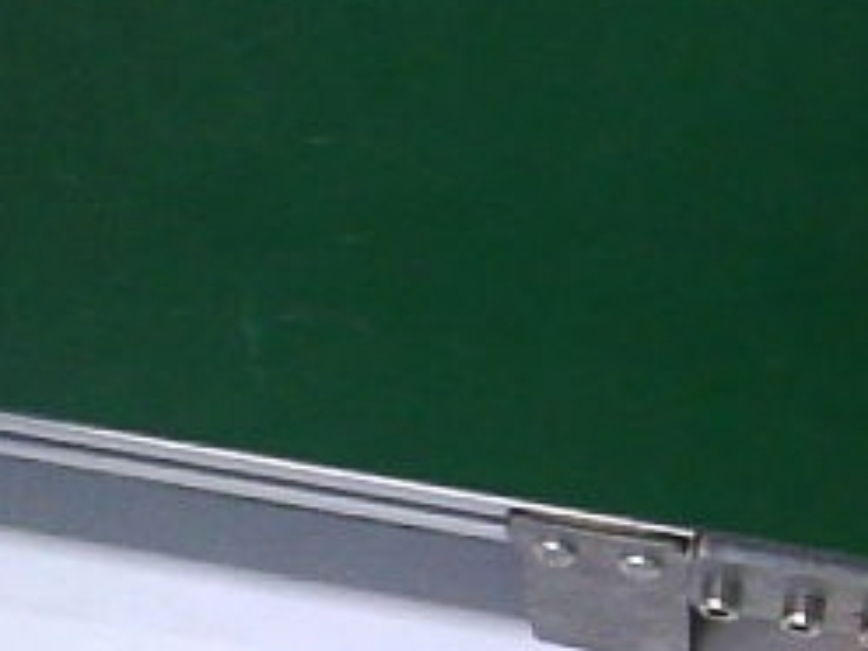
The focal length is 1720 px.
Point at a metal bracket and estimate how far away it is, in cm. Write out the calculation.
Location: (603, 579)
Edges: (518, 573), (688, 597)
Size in pixels = √((688 − 518)² + (597 − 573)²) = 172 px
Physical size ≈ 3.3 cm
Distance from the camera = focal length × physical size / size in pixels = 1720 × 3.3 / 172 = 33.0 cm
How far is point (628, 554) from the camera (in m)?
0.306
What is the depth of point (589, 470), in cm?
30.6
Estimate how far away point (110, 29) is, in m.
0.348
